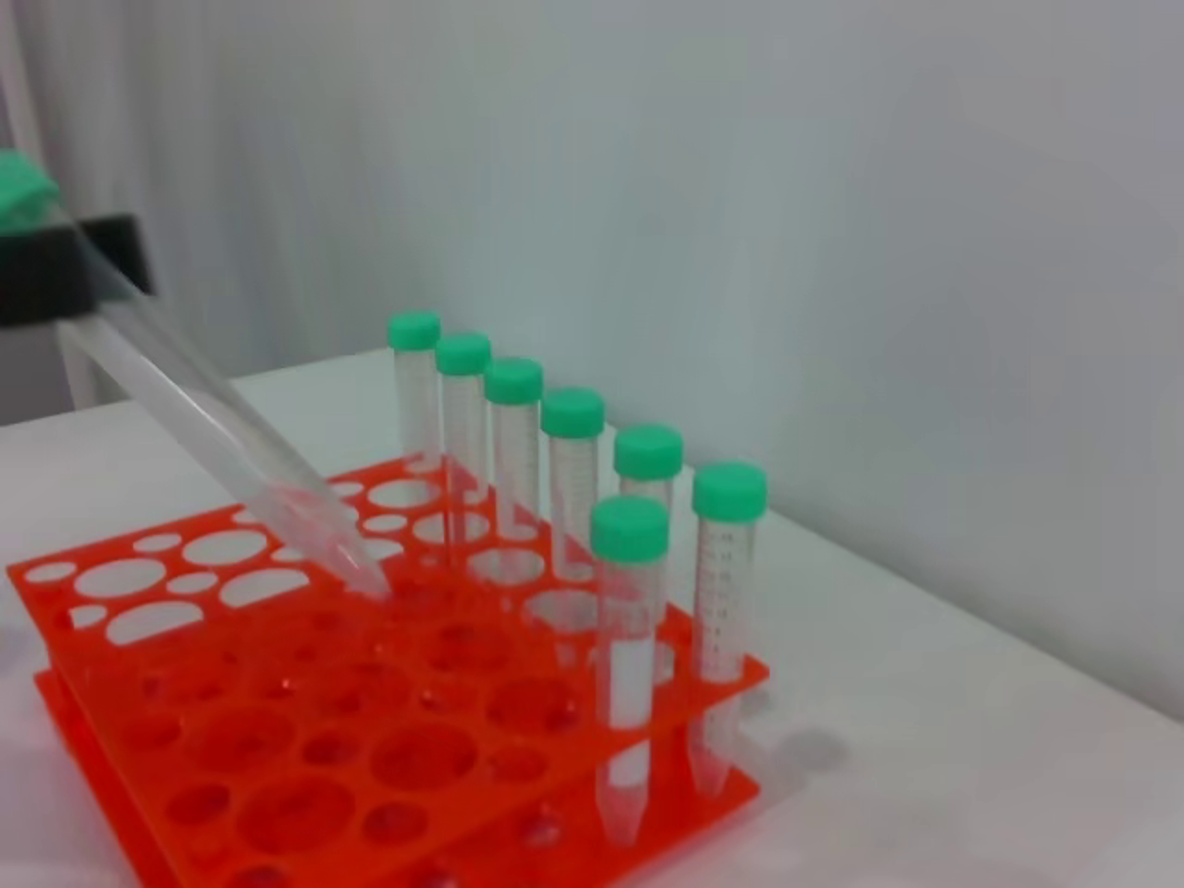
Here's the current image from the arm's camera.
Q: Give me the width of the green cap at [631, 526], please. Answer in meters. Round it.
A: 0.02 m
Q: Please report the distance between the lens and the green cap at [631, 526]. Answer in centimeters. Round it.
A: 29 cm
